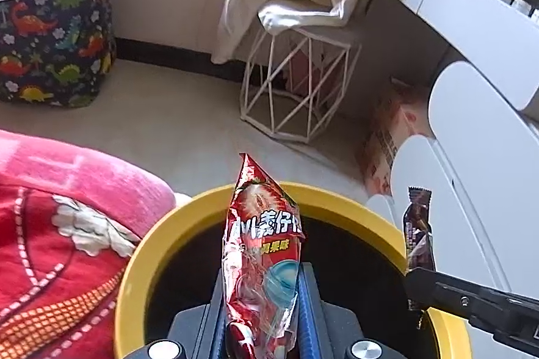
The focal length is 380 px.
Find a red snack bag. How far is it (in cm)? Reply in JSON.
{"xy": [262, 234], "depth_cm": 11.4}
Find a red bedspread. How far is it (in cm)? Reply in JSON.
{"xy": [8, 261], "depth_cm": 22.0}
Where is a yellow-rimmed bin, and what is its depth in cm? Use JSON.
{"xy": [357, 256], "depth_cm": 34.7}
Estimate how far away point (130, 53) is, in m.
1.382
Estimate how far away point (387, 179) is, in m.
1.076
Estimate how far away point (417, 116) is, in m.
1.046
